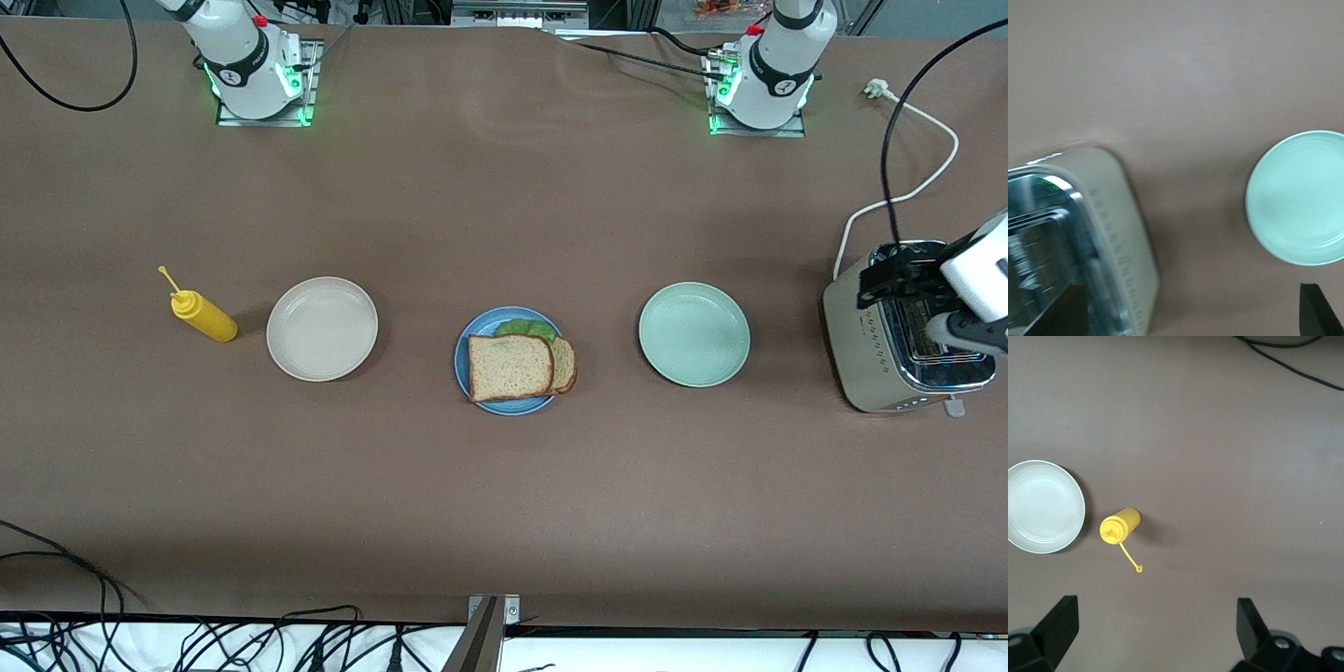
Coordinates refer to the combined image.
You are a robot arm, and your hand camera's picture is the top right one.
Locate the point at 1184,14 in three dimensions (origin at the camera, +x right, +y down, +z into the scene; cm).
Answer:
(1.2, -21.0, 48.5)

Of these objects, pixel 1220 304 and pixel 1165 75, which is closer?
pixel 1165 75

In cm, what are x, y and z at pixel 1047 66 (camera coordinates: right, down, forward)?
(-17.6, -14.0, 51.2)

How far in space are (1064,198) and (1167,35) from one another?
26.8 centimetres

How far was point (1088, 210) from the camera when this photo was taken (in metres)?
0.359

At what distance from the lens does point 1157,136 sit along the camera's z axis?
0.518m

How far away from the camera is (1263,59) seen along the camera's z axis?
48.7cm

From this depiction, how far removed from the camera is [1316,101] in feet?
1.614

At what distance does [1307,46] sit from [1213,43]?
0.132m

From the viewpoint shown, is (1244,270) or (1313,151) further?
(1244,270)

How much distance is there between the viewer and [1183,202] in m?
0.533

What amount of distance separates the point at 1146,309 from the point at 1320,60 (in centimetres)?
40.0

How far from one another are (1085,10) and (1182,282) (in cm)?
41.5

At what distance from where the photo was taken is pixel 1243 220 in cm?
53.2

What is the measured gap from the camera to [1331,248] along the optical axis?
517 mm

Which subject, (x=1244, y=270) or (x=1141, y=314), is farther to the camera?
(x=1244, y=270)

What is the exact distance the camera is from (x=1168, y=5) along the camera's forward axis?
484 mm

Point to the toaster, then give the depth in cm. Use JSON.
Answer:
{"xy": [1039, 253], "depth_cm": 37.9}
